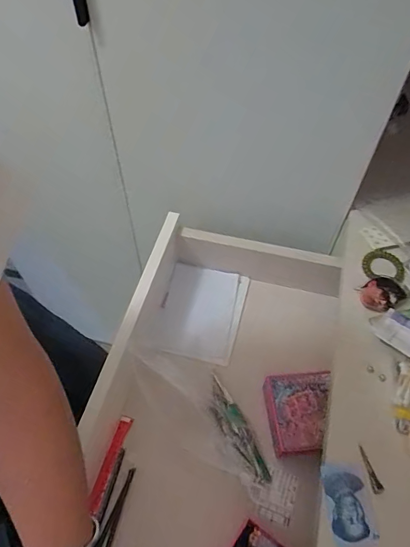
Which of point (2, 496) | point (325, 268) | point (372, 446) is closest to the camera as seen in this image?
point (2, 496)

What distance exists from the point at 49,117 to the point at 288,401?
47.9 cm

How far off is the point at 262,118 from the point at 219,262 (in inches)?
10.58

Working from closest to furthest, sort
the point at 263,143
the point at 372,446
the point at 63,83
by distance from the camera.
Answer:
the point at 372,446 < the point at 263,143 < the point at 63,83

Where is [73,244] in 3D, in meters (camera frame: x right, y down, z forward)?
(-0.223, -0.048, 0.671)

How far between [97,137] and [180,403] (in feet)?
1.225

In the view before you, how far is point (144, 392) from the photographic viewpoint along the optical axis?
52.1 cm

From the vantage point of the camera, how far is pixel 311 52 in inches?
11.22

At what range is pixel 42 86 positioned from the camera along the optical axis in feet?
1.649

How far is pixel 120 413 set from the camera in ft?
1.699

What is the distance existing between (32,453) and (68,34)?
1.429ft

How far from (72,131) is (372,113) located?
37.5cm

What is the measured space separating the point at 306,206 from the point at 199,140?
0.547 ft

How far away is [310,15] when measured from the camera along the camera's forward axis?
24.2cm

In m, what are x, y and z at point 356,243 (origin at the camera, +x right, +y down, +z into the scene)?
(0.208, -0.040, 0.564)

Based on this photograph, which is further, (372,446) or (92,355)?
(92,355)

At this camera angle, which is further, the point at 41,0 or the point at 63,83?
the point at 63,83

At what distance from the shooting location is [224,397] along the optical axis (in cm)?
52.6

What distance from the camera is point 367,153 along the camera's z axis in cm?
43.2

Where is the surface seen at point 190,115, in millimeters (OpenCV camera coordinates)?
(-17, -174, 453)

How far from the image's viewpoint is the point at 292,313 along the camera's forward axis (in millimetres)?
663

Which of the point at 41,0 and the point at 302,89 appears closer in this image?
the point at 302,89

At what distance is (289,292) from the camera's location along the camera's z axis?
2.137 ft
